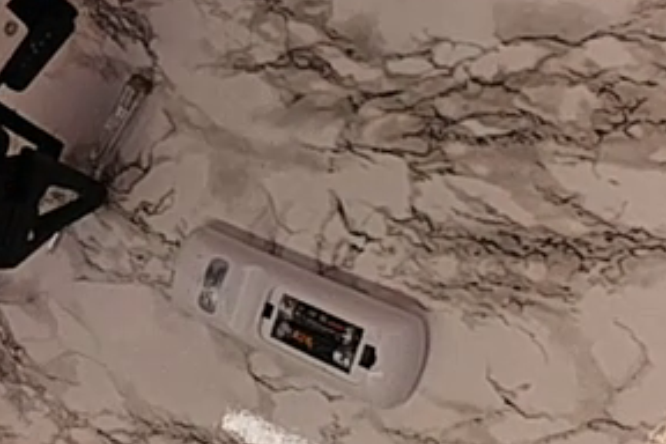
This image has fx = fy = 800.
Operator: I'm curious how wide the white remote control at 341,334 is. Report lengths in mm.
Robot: Something like 41mm.
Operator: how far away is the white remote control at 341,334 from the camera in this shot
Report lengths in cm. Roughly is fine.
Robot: Around 34cm.
